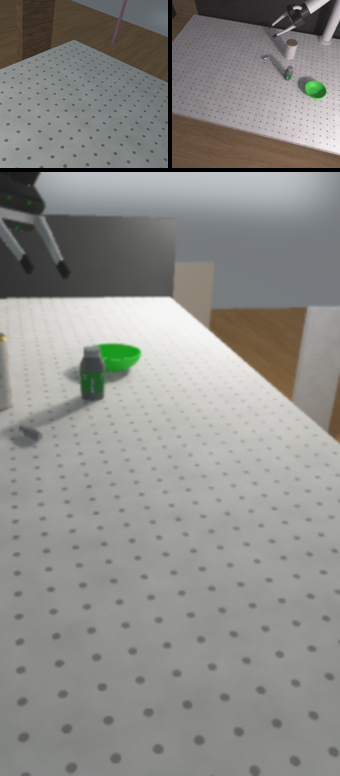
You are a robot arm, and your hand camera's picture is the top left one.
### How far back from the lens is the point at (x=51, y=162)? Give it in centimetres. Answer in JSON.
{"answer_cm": 39.6}

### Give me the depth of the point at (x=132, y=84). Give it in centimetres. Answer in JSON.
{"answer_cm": 69.3}

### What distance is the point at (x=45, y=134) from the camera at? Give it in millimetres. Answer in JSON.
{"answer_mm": 451}

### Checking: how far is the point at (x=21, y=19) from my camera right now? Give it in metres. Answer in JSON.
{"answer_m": 1.599}

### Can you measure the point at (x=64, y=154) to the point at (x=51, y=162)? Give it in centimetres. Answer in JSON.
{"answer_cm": 3.3}

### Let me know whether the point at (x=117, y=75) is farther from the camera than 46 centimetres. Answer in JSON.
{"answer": true}

